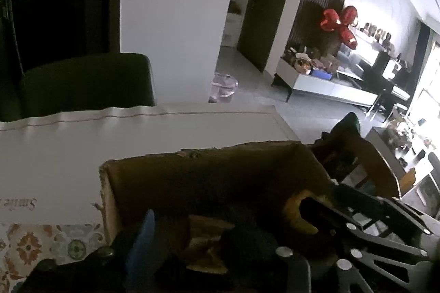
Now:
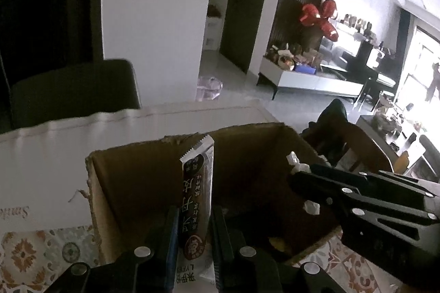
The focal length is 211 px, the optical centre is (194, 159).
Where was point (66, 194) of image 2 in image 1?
[75, 189]
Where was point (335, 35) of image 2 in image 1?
[354, 43]
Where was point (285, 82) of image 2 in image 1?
[300, 85]
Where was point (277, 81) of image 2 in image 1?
[292, 83]
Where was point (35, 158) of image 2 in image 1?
[45, 150]
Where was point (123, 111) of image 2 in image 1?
[137, 108]
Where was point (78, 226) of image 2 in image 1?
[85, 223]
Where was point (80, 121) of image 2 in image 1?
[93, 114]
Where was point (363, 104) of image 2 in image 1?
[375, 115]
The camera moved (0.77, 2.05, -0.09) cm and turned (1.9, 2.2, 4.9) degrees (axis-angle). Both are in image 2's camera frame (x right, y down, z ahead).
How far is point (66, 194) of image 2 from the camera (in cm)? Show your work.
Match in image 1: (75, 189)
Lens distortion: too large to triangulate
Estimated depth: about 31.0 cm
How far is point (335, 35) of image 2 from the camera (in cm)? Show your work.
Match in image 1: (354, 43)
Lens distortion: too large to triangulate
Estimated depth: about 166.9 cm
